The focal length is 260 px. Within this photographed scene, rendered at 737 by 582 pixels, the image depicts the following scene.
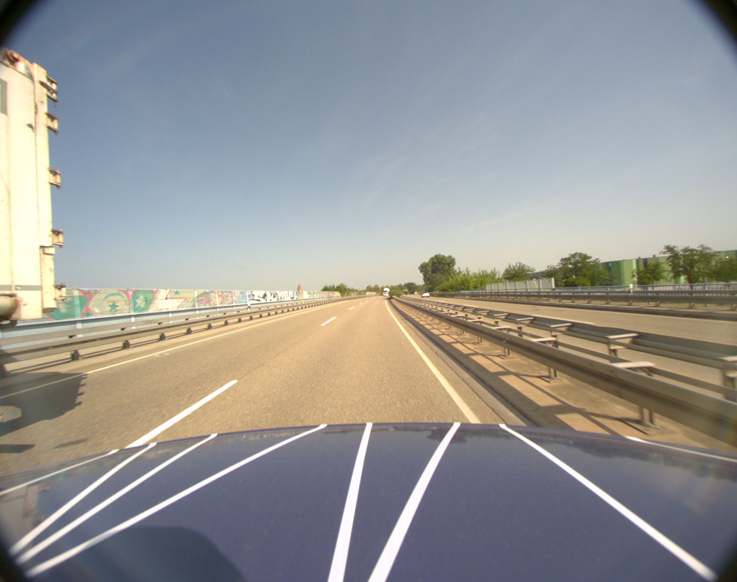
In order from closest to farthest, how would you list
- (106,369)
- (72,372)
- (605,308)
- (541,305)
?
(72,372), (106,369), (605,308), (541,305)

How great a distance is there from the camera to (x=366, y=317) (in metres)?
17.0

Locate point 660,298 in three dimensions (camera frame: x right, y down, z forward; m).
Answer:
(13.70, 0.24, 12.20)

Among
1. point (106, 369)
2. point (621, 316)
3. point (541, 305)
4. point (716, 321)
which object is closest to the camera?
point (106, 369)

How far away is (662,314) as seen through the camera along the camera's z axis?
1158 centimetres

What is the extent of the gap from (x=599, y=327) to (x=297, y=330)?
40.3 ft

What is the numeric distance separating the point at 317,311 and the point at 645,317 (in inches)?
824

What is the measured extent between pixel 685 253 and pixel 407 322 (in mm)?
112745

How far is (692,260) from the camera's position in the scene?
73832 millimetres

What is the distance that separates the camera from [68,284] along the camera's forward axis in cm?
271

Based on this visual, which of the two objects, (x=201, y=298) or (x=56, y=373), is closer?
(x=56, y=373)

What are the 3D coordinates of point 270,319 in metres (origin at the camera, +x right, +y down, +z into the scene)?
(-6.43, 1.68, 16.79)

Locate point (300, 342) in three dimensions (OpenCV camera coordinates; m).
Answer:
(-2.38, 1.67, 8.88)

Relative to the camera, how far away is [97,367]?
21.1ft

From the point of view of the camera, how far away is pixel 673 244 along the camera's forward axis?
250 ft

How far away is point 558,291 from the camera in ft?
63.6

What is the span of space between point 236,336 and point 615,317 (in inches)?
687

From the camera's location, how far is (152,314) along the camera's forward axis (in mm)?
12149

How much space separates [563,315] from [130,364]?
18.5m

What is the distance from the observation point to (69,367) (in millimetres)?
6480

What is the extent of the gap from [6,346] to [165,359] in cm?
533

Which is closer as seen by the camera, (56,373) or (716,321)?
(56,373)

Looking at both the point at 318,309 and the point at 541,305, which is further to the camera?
the point at 318,309
